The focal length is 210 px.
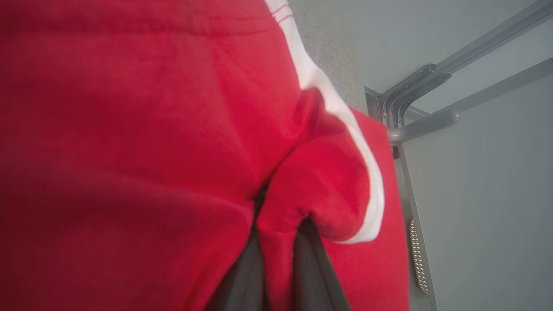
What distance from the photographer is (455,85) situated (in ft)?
1.900

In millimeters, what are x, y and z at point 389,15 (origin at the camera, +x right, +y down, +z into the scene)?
(250, -347, 454)

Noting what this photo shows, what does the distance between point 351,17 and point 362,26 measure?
0.135 feet

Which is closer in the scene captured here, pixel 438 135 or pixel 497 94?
pixel 497 94

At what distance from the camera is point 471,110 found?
1.597 ft

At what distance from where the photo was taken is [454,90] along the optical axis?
0.588m

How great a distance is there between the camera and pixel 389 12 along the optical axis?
448mm

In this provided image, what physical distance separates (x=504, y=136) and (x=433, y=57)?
26.3 centimetres

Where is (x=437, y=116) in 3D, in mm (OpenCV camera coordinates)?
(424, -149, 549)

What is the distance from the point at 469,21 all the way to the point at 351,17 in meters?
0.261

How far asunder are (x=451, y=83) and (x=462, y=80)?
2.8cm

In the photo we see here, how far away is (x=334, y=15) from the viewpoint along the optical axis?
19.9cm

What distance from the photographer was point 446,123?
532mm

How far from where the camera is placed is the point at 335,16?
7.86 inches

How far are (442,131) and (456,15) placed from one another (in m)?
0.258

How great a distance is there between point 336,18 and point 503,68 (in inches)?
22.24

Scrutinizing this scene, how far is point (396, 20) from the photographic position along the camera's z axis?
1.516 ft

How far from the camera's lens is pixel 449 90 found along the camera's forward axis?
1.960 ft

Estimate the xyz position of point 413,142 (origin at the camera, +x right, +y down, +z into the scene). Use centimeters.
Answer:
(38.3, -8.7, 58.7)
